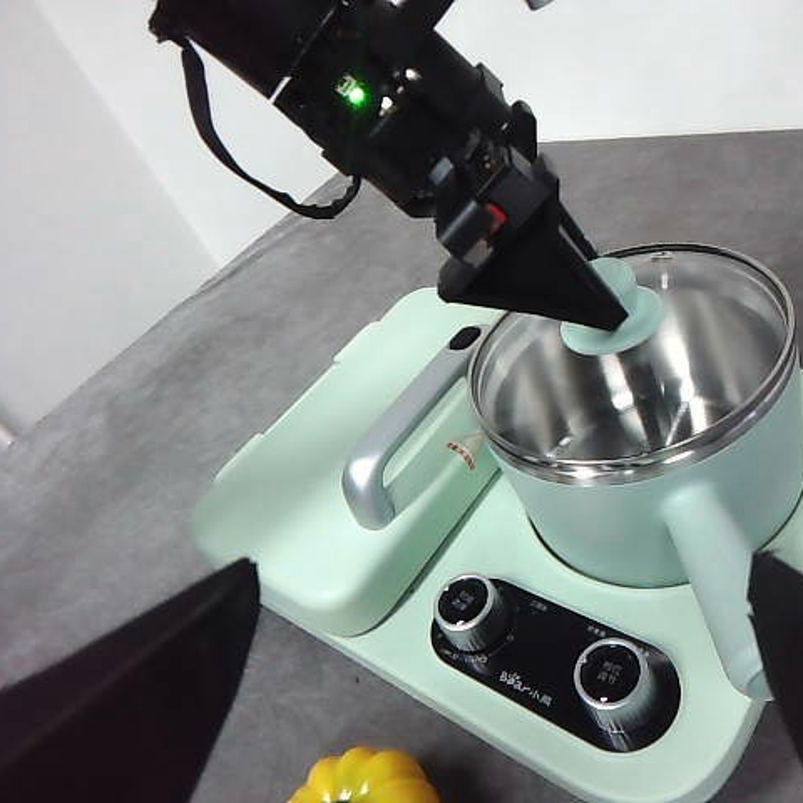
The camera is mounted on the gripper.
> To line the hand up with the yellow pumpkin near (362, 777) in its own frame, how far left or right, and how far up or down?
6.7 centimetres to the left, 22.0 centimetres down
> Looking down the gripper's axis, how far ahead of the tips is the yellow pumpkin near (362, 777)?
16.2 centimetres
